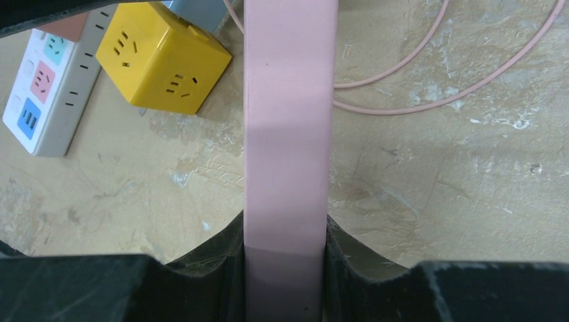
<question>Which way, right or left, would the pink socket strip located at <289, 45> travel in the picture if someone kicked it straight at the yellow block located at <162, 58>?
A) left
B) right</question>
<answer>A</answer>
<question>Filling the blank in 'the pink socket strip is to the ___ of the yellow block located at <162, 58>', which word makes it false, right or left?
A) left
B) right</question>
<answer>A</answer>
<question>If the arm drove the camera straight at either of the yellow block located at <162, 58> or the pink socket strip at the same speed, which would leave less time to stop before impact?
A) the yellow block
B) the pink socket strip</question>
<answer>B</answer>
